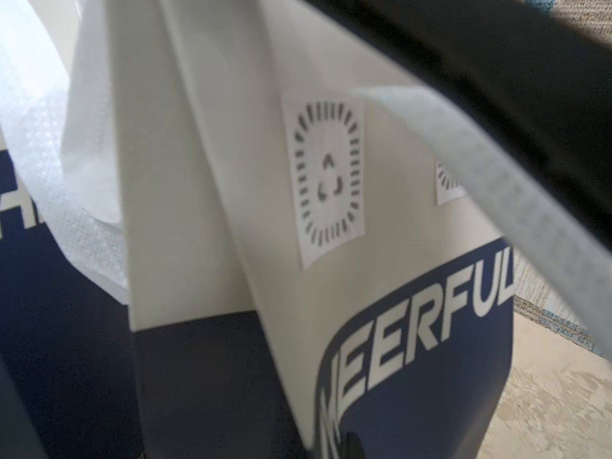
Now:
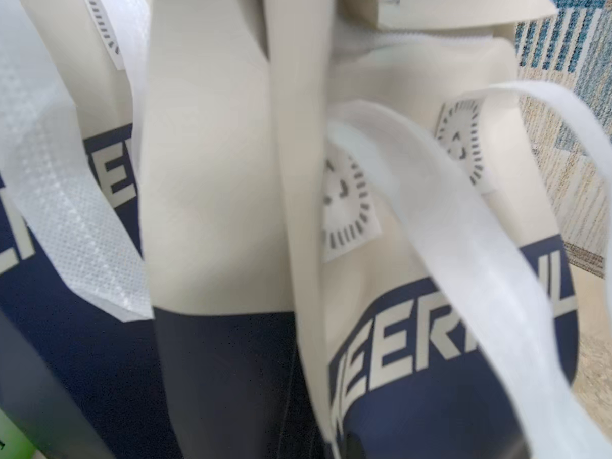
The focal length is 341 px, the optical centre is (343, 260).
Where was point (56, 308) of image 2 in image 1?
[18, 297]
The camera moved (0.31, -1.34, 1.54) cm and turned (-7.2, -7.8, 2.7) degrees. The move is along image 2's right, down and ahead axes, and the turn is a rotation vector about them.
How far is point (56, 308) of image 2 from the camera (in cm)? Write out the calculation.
Match in image 1: (18, 297)
Lens distortion: small
Without the rotation = (18, 297) rotated by (7.2, 7.8, -2.7) degrees = (100, 265)
Parallax in x = 100 - 56 = 44 px
Pixels from centre = 100 - 343 = -243 px
Depth = (focal length · move right - pixels from centre · move ahead) / parallax = (341 · 0.31 - (-243) · 1.54) / 44 = (105.71 - (-374.22)) / 44 = 479.93 / 44 = 10.9 cm
